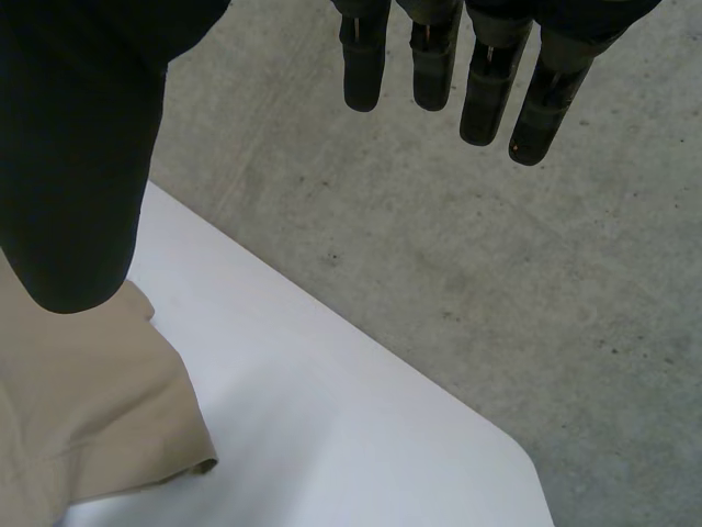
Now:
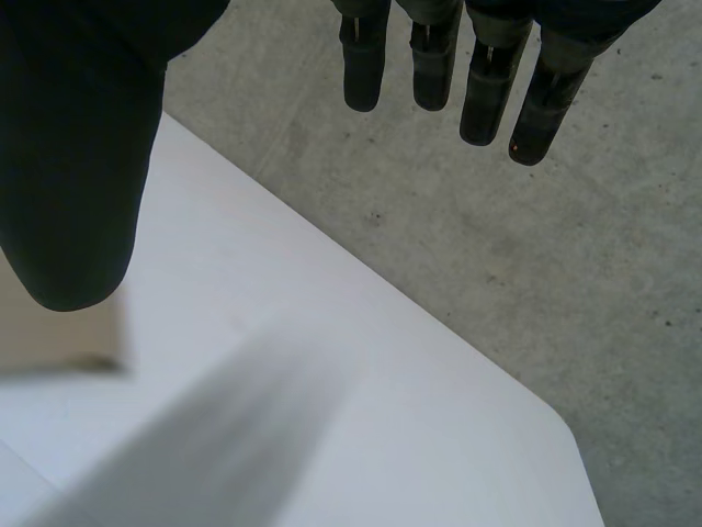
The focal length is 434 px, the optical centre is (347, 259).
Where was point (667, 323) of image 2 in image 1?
[613, 351]
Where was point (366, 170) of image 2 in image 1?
[321, 213]
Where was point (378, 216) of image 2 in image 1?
[335, 257]
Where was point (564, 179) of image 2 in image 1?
[509, 217]
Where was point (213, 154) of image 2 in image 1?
[168, 200]
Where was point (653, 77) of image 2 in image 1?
[581, 123]
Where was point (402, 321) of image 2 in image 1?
[360, 361]
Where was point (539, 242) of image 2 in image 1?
[489, 277]
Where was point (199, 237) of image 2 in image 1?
[149, 290]
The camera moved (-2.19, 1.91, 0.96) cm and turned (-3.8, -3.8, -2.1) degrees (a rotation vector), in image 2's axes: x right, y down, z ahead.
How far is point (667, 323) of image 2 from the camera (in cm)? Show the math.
Same point in image 1: (613, 351)
Lens distortion: small
Without the rotation = (613, 351) rotated by (3.8, 3.8, 2.1) degrees = (647, 335)
Parallax in x = 647 - 667 = -20 px
Pixels from centre = 647 - 347 = 300 px
Depth = (focal length * move right - pixels from centre * move ahead) / parallax = (434 * (-2.19) - 300 * 0.96) / (-20) = (-950.46 - 288) / (-20) = -1238.46 / (-20) = 61.9 cm
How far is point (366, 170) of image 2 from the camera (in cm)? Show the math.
Same point in image 1: (321, 213)
Lens distortion: small
Without the rotation = (321, 213) rotated by (3.8, 3.8, 2.1) degrees = (352, 183)
Parallax in x = 352 - 366 = -14 px
Pixels from centre = 352 - 347 = 5 px
Depth = (focal length * move right - pixels from centre * move ahead) / parallax = (434 * (-2.19) - 5 * 0.96) / (-14) = (-950.46 - 4.8) / (-14) = -955.26 / (-14) = 68.2 cm
